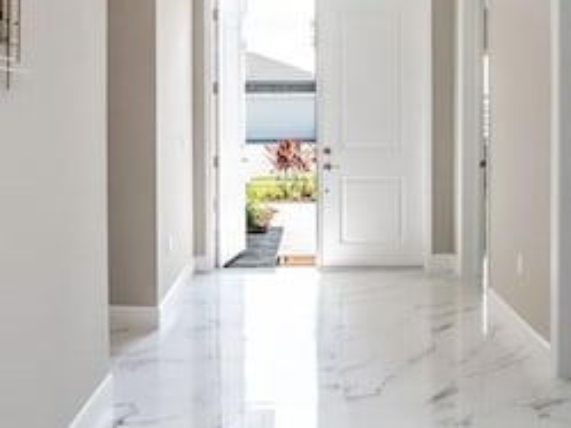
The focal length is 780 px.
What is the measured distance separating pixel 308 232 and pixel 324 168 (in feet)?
8.75

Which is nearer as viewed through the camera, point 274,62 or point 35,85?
point 35,85

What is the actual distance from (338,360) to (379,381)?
367 millimetres

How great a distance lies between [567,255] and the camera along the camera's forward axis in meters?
3.63

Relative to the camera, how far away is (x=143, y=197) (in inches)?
183

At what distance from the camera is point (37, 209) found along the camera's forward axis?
8.70 ft

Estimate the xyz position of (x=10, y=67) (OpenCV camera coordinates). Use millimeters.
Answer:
(-807, -440, 2357)

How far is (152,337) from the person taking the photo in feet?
15.1

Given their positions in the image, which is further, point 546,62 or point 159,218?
point 159,218

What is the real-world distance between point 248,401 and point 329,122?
10.0 ft

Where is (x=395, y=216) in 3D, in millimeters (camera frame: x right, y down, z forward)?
(898, 9, 6311)

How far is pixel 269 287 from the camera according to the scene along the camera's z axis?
19.0ft

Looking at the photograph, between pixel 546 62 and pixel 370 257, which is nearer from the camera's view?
pixel 546 62

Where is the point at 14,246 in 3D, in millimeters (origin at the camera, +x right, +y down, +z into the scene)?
(-806, 88, 2454)

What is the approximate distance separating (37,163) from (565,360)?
2540mm

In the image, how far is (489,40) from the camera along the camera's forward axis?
4.87 m

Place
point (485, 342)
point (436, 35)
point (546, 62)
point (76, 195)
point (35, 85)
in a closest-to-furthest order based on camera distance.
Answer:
point (35, 85) → point (76, 195) → point (546, 62) → point (485, 342) → point (436, 35)

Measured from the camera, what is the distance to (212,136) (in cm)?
617

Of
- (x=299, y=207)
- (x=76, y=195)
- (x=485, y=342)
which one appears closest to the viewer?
(x=76, y=195)

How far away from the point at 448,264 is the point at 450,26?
1.89 meters

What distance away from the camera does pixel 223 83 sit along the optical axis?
20.5 feet

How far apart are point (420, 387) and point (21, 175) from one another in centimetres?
211

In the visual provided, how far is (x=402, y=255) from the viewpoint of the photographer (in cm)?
635
